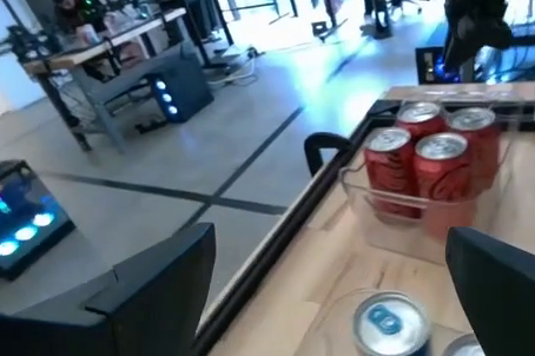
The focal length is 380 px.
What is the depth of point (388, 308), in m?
0.271
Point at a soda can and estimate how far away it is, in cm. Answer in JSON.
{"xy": [390, 321], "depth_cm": 26.0}
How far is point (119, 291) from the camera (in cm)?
6.6
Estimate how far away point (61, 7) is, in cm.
295.3
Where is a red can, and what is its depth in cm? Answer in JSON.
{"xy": [471, 122], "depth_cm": 45.4}
